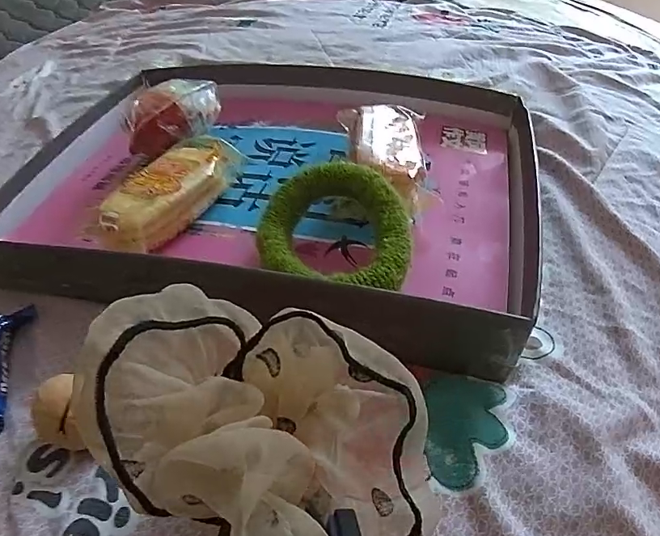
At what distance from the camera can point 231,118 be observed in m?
0.36

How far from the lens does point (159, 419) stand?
0.10 meters

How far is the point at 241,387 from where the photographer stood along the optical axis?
10.9 cm

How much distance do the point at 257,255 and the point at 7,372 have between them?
5.36 inches

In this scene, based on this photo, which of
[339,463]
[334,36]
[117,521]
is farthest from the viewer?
[334,36]

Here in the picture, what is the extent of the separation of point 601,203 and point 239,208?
216mm

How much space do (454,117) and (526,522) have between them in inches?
11.42

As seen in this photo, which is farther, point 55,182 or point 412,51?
point 412,51

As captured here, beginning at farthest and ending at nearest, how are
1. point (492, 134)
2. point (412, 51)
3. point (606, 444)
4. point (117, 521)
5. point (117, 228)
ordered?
point (412, 51), point (492, 134), point (117, 228), point (606, 444), point (117, 521)

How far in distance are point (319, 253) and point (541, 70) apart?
0.34m

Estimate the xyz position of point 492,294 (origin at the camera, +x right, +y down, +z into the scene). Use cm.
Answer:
(7.4, 1.0, 21.8)

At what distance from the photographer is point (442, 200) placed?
27.6 centimetres

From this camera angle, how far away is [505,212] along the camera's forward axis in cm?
26.8

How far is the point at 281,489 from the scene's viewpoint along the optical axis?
9.5 cm

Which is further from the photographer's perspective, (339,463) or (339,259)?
(339,259)

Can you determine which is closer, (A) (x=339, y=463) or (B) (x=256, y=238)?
(A) (x=339, y=463)

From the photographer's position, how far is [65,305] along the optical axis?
0.757 feet

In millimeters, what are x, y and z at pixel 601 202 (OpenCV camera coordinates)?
(167, -50, 276)

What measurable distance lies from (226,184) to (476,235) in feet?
0.46

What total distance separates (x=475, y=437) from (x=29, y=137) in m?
0.44

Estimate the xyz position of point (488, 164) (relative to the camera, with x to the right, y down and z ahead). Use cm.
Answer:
(10.0, -7.0, 30.6)

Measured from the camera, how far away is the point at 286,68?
37.2 cm

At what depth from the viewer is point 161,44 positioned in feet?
1.69
